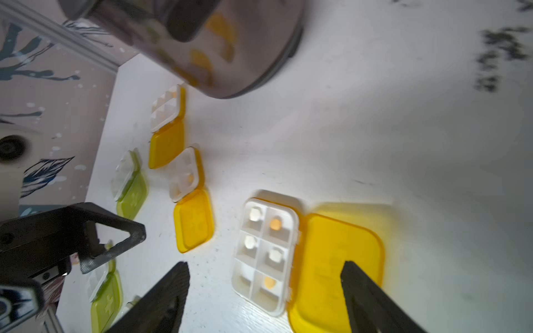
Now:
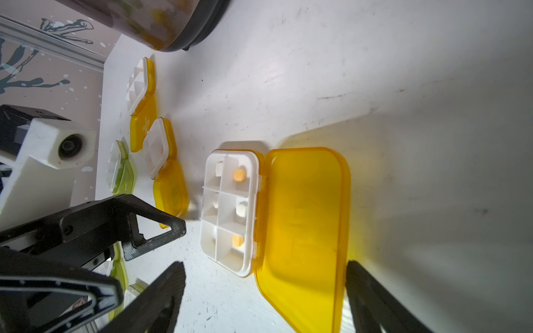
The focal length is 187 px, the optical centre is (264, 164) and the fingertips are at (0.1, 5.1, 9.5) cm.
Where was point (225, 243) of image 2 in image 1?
[257, 283]
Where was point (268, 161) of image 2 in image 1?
[306, 220]
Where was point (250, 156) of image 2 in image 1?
[290, 213]
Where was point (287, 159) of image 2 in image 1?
[325, 223]
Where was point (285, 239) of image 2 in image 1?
[316, 288]
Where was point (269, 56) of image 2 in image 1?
[311, 131]
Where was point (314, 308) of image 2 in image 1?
out of view
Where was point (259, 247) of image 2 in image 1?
[292, 292]
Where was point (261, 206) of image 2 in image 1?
[298, 256]
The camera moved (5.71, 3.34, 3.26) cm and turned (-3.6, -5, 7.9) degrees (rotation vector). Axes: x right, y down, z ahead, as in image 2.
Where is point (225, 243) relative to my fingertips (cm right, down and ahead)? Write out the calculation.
Match in image 1: (257, 283)
Lens distortion: small
Corrected for the turn = (257, 283) rotated by (3.6, 5, -7.9) degrees = (288, 266)
Shift in x = 288 - 225 = 63 px
Pixels from centre = 288 - 264 = 24 px
Depth = (focal length · move right - pixels from centre · move ahead) / shift = (187 · 5.71 - 24 · 3.26) / 63 = (1067.77 - 78.24) / 63 = 989.53 / 63 = 15.7 cm
Right of the camera ≈ -3.3 cm
Down from the camera ≈ 6.2 cm
Offset = (right, down, depth) - fingertips = (-3.3, 6.2, 15.7) - (0.1, 5.1, 9.5) = (-3.4, 1.1, 6.2) cm
Would closing now pinch that exact spot? no
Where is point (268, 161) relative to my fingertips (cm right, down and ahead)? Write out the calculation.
Match in image 1: (306, 220)
Lens distortion: small
Corrected for the turn = (306, 220) rotated by (3.6, 5, -7.9) degrees = (329, 201)
Shift in x = 329 - 268 = 61 px
Pixels from centre = 329 - 264 = 65 px
Depth = (focal length · move right - pixels from centre · move ahead) / shift = (187 · 5.71 - 65 · 3.26) / 61 = (1067.77 - 211.9) / 61 = 855.87 / 61 = 14.0 cm
Right of the camera = (x - centre x) · depth / focal length = (268 - 264) · 14.0 / 187 = 0.3 cm
Down from the camera = (y - centre y) · depth / focal length = (161 - 164) · 14.0 / 187 = -0.2 cm
Offset = (right, down, depth) - fingertips = (0.3, -0.2, 14.0) - (0.1, 5.1, 9.5) = (0.2, -5.3, 4.5) cm
Would closing now pinch that exact spot? no
